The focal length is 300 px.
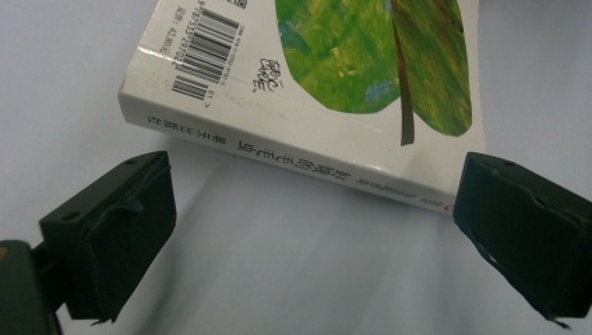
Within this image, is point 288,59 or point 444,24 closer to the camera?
point 288,59

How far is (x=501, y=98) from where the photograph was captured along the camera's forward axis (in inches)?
5.82

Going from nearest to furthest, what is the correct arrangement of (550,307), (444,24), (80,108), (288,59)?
(550,307)
(288,59)
(80,108)
(444,24)

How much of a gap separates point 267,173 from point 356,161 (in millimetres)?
38

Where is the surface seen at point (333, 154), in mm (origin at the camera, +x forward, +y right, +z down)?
(91, 11, -4)

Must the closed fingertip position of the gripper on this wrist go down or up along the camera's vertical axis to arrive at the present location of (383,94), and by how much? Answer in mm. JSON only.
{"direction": "up", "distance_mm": 27}

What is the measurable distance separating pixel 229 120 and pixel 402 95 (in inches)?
2.37

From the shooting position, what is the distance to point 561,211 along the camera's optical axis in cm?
6.0

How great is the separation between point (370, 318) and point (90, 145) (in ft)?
0.385

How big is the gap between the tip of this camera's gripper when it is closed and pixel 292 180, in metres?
0.013

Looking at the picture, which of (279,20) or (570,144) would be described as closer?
(279,20)

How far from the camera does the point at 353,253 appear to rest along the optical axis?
108 mm

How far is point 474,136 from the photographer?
11.3 cm

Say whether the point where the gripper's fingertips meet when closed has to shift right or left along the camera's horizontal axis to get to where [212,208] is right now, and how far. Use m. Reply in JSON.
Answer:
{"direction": "left", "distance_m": 0.040}

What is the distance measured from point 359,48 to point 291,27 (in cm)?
2.5

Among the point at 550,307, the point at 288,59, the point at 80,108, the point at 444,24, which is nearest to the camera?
the point at 550,307

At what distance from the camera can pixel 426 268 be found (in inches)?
4.31

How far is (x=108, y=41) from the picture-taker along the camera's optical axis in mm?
131

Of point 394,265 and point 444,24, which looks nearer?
point 394,265

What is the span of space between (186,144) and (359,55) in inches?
2.83

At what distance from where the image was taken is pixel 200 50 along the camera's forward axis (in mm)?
89

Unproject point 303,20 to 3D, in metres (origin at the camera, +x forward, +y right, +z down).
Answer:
(0.103, 0.003, -0.051)

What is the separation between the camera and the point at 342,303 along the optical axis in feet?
0.332

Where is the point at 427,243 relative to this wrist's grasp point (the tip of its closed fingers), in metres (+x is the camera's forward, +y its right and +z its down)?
(0.002, 0.040, 0.027)

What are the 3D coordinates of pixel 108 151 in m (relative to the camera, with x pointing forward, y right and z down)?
(0.111, -0.070, -0.006)

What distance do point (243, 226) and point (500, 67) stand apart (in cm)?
15.3

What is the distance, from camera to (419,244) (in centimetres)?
11.3
